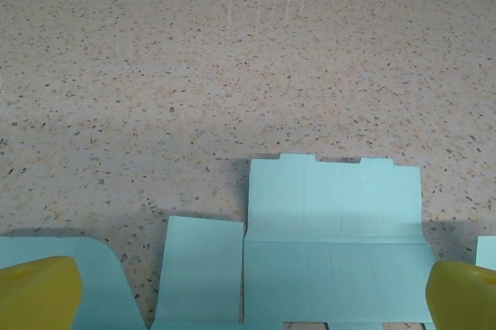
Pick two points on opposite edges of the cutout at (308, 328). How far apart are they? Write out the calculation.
Real span ≈ 1.9 cm
Edge pixels: (284, 328), (328, 328)
Span in the image = 328 - 284 = 44 px
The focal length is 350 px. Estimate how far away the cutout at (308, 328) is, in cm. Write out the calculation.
Depth = focal length · real span / span in the image = 350 · 1.9 / 44 = 15.1 cm
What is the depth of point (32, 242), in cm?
17.0
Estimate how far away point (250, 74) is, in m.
0.274
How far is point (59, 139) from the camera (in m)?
0.217
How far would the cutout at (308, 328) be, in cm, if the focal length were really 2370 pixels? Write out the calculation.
Depth = focal length · real span / span in the image = 2370 · 1.9 / 44 = 102.3 cm
